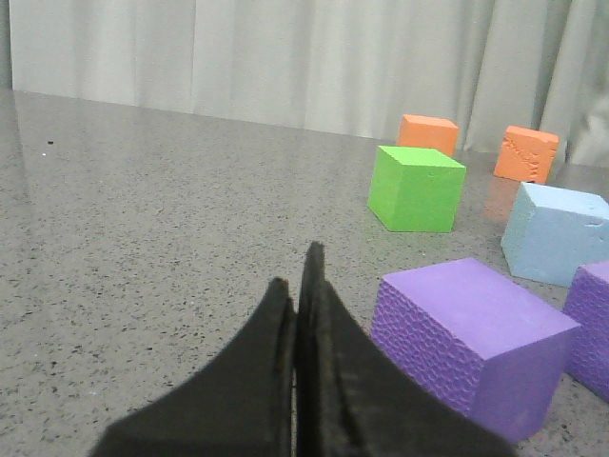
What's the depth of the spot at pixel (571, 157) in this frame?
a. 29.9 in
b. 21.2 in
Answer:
a
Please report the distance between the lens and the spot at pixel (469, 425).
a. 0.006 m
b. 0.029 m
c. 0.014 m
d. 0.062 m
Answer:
d
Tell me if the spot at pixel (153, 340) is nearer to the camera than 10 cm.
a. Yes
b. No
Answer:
b
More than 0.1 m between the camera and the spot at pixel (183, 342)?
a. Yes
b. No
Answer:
a
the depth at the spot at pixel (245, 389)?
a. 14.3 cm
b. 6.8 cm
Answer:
b
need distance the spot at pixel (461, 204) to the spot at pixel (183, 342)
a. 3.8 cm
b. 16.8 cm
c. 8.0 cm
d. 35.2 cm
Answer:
d
